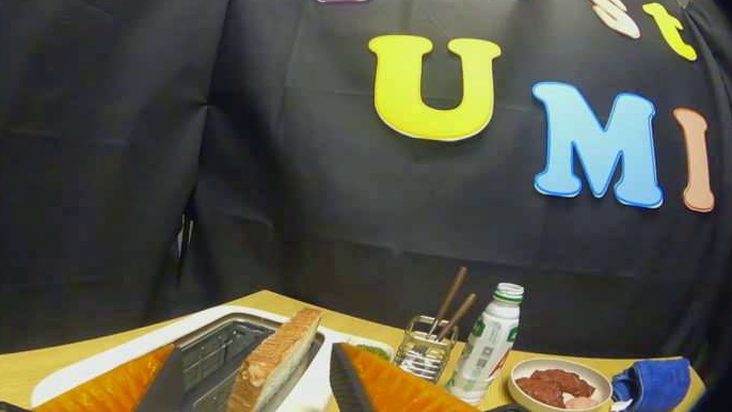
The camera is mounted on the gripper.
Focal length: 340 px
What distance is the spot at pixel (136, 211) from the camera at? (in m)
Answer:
From the viewpoint of this photo, the spot at pixel (136, 211) is 0.659 m away.
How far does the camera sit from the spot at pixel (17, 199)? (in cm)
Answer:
The spot at pixel (17, 199) sits 38.0 cm from the camera.
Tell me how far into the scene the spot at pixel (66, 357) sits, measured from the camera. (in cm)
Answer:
The spot at pixel (66, 357) is at a depth of 30.2 cm.
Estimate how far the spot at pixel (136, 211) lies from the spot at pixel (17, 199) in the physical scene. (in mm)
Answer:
Straight-line distance, the spot at pixel (17, 199) to the spot at pixel (136, 211): 297 mm.
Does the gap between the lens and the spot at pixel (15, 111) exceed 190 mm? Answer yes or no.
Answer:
yes
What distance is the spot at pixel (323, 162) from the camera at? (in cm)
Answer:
The range from the camera to the spot at pixel (323, 162) is 77.6 cm.
